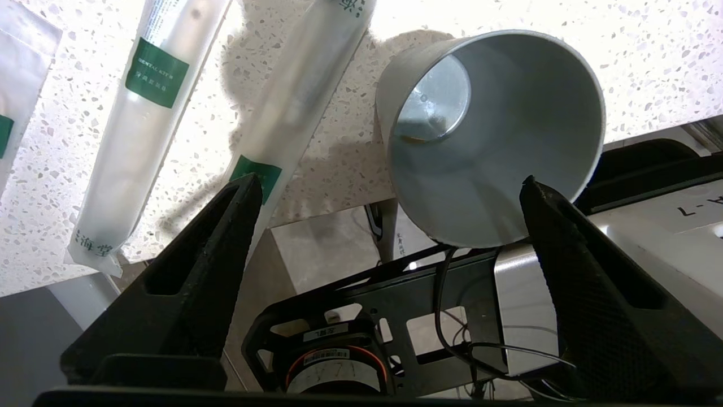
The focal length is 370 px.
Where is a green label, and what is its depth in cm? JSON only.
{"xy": [157, 73], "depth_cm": 19.6}
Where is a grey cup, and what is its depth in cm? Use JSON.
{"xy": [492, 136], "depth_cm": 20.0}
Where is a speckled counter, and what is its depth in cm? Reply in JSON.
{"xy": [350, 164], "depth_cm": 24.4}
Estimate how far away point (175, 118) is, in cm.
21.1
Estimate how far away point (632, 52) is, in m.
0.229
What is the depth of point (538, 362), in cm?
35.0
